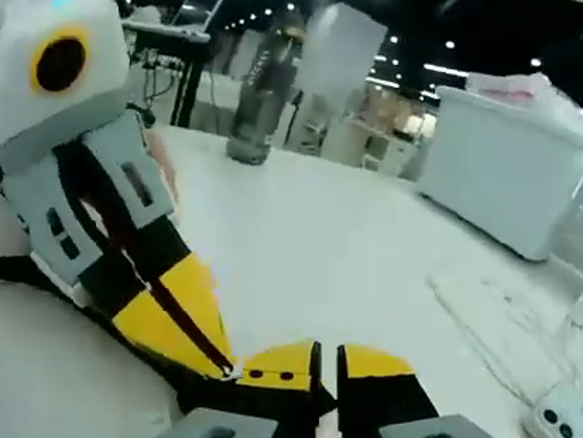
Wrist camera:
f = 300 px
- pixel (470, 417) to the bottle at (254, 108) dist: 44.9cm
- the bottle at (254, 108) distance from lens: 42.9cm
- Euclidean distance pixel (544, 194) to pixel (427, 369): 48.0cm
